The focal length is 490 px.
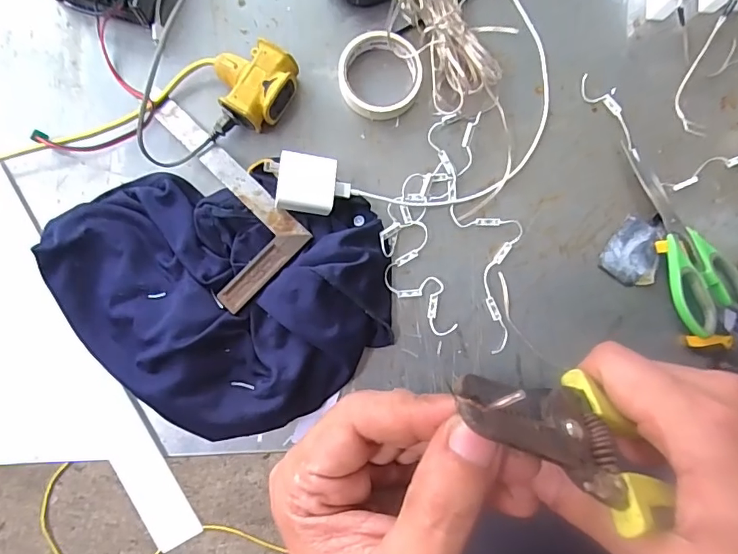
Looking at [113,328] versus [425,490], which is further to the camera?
[113,328]

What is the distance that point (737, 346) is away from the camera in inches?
21.23

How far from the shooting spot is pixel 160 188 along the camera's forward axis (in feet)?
1.73

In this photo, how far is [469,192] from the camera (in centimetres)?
54.7

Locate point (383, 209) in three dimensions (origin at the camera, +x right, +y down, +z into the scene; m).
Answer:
(0.016, -0.074, 0.543)

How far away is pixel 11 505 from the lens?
4.229 ft

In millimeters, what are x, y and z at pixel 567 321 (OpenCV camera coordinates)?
(217, 49, 540)

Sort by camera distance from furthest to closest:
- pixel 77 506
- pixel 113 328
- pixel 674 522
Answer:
pixel 77 506 > pixel 113 328 > pixel 674 522

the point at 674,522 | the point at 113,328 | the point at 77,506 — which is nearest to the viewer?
the point at 674,522

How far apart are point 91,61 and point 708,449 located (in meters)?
0.65

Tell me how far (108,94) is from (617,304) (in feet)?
2.02

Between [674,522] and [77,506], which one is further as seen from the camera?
[77,506]

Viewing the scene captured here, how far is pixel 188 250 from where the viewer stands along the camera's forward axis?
1.670 feet

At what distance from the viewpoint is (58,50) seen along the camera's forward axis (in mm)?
555

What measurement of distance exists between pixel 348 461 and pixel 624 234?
0.49 meters

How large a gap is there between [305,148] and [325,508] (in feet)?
1.44

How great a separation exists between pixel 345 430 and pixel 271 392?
35.5 centimetres

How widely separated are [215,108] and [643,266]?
508 mm

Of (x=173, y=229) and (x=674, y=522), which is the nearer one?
(x=674, y=522)

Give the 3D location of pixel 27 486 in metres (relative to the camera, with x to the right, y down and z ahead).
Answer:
(-0.888, 0.544, 1.284)

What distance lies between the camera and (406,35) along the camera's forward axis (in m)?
0.54

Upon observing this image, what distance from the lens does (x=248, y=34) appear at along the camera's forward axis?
1.842 ft

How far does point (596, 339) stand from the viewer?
531 millimetres
